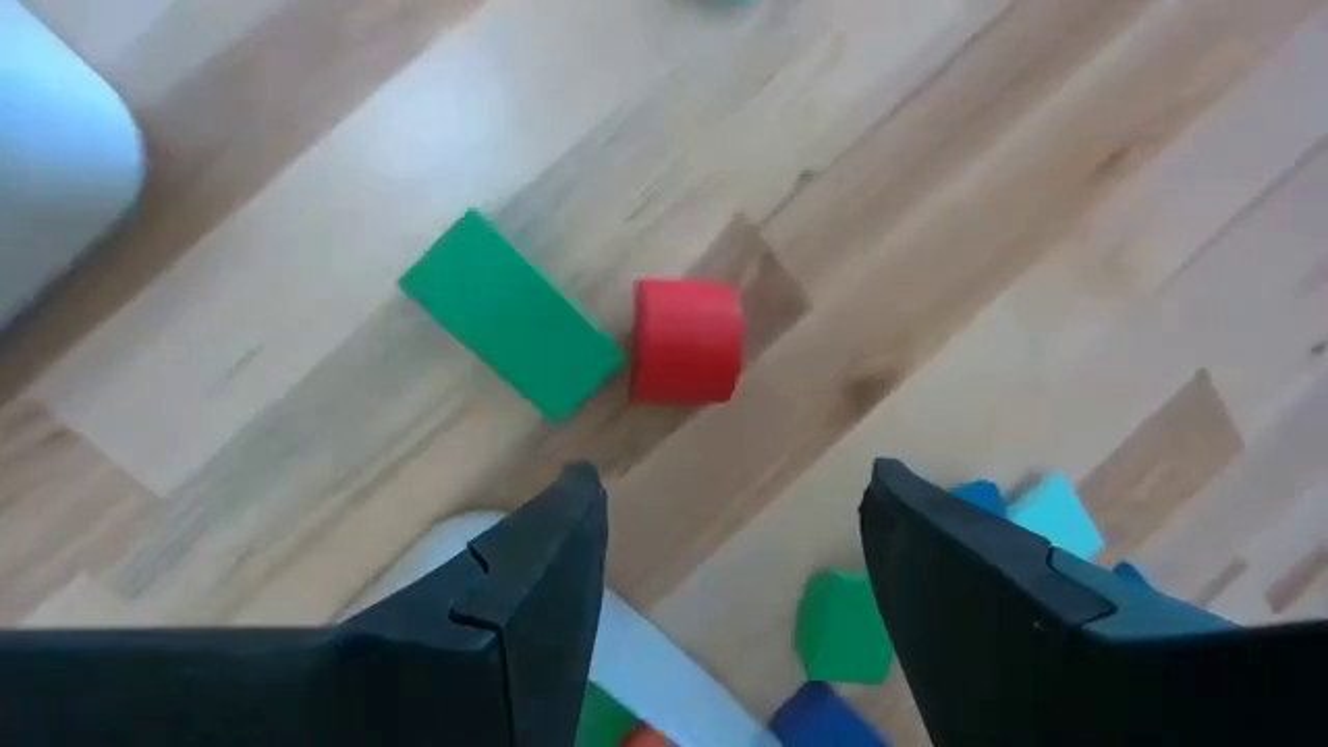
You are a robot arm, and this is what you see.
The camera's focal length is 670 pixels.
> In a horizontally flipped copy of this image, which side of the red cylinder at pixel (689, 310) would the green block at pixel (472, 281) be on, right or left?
right
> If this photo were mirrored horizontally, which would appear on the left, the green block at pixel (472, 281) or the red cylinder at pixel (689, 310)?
the red cylinder
